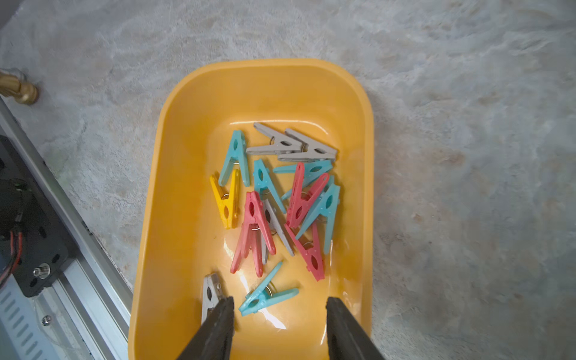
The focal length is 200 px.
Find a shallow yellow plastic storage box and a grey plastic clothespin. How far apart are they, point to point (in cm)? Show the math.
Shallow yellow plastic storage box: at (302, 95), depth ≈ 17.9 cm
Grey plastic clothespin: at (285, 145), depth ≈ 19.8 cm
Difference in the image plane ≈ 4.1 cm
Depth difference = 19.8 - 17.9 = 1.9 cm
Straight-line distance = sqrt(difference in the image plane^2 + depth difference^2) = sqrt(4.1^2 + 1.9^2) = 4.5 cm
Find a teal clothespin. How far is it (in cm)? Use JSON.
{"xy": [237, 149], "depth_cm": 20.3}
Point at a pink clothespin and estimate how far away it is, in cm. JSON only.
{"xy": [298, 208], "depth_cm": 18.4}
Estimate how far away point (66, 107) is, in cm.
26.6
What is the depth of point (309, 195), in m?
0.189
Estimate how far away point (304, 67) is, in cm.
15.2
